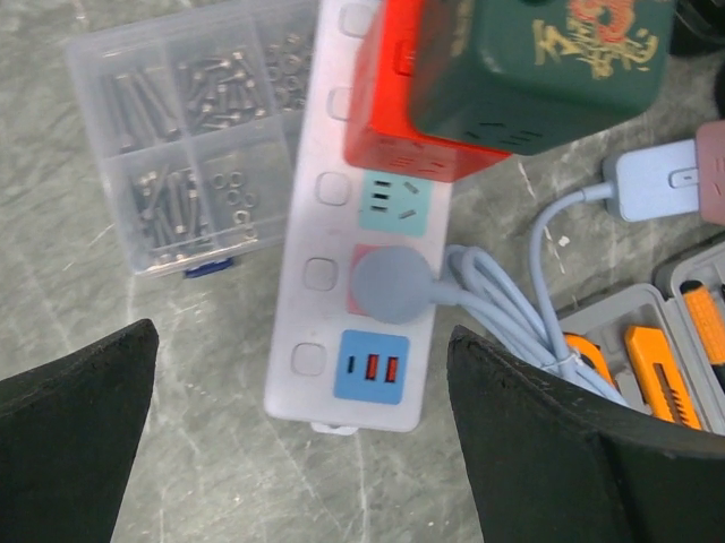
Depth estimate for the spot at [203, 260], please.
About 25.9 centimetres

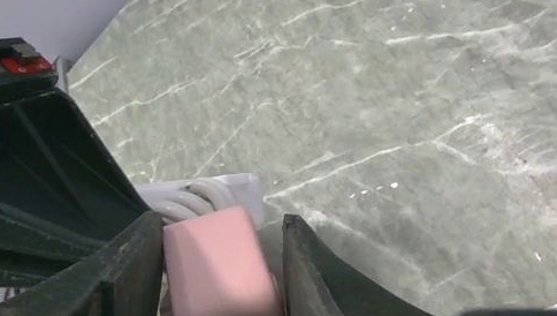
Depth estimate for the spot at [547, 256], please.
About 25.5 centimetres

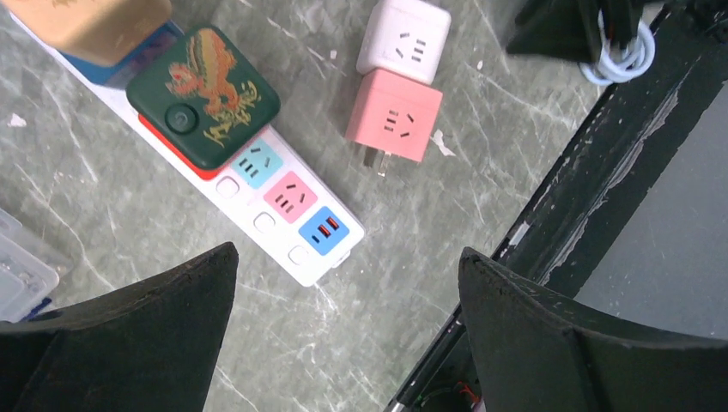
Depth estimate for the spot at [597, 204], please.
About 41.4 centimetres

